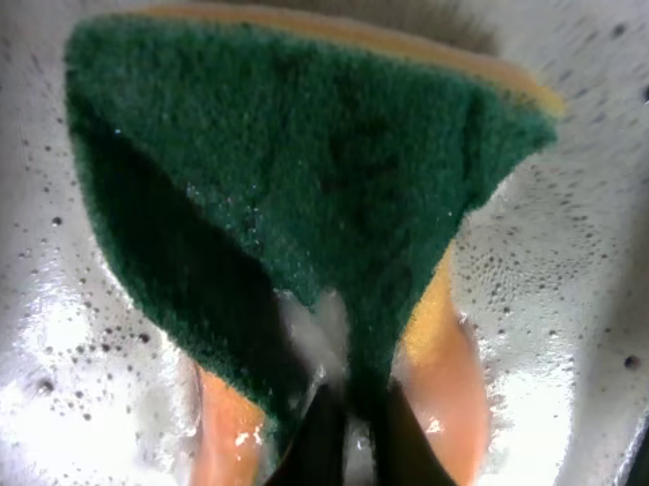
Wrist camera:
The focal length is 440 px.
the spot at pixel column 256, row 108 range from camera = 8.1 centimeters
camera depth of the spot at pixel column 118, row 131 = 8.6 centimeters
depth at the spot at pixel column 356, row 178 = 8.3 centimeters
depth difference (the spot at pixel column 560, row 442 farther than the spot at pixel column 632, row 149) = 2.0 centimeters
